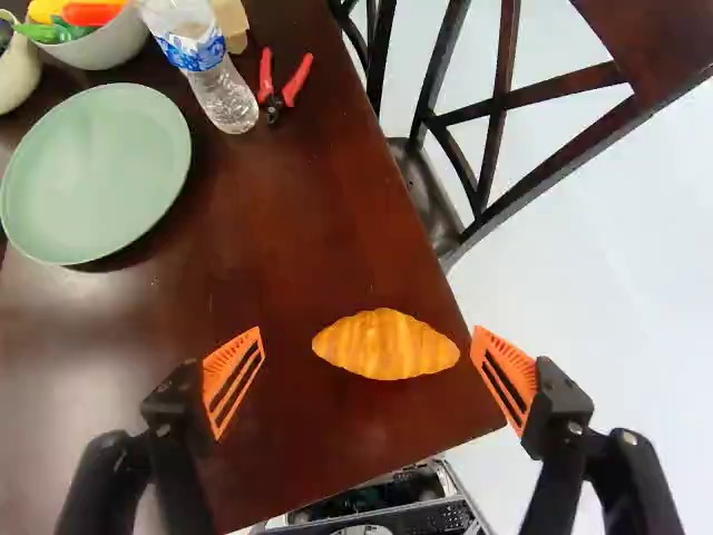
Prompt: Looking at this photo, what's the depth of the croissant seen at column 384, row 344?
Response: about 0.241 m

Prompt: which is nearer, the surface at column 640, row 56 or the green plate seen at column 98, row 173
Response: the surface at column 640, row 56

Prompt: What distance is there between the green plate seen at column 98, row 173 and the croissant seen at column 384, row 344?
Response: about 0.416 m

Prompt: How far does the camera sit from the surface at column 630, row 221?
Response: about 1.048 m

Prompt: Does the surface at column 82, row 181 sit beyond the 0.2 m mark from the camera? Yes or no?
Response: yes

Prompt: Distance of the surface at column 573, row 110 relative to the surface at column 589, row 386?
Response: about 1.154 m

Prompt: Compute the depth of the surface at column 358, row 156 in camera coordinates.
Response: about 0.340 m

Prompt: Please tell me the depth of the surface at column 589, row 386 as seen from the camera.
Response: about 0.922 m

